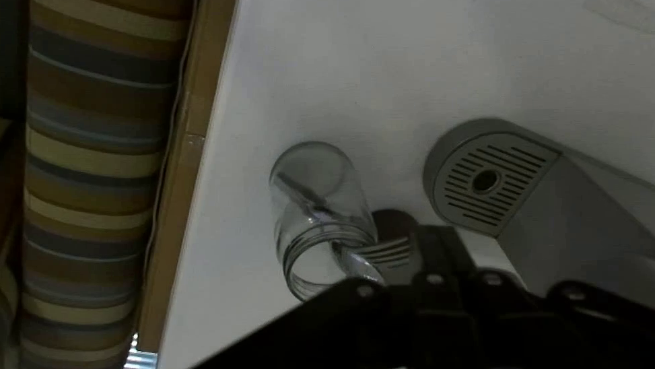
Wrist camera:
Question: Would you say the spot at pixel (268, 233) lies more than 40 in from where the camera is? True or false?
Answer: false

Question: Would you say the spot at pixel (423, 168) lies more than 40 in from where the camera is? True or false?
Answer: false

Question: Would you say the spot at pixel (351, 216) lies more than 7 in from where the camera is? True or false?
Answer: true

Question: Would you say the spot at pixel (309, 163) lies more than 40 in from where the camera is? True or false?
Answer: false

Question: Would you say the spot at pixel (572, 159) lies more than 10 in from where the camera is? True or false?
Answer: true

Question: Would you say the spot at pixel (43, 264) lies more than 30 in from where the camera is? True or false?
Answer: false

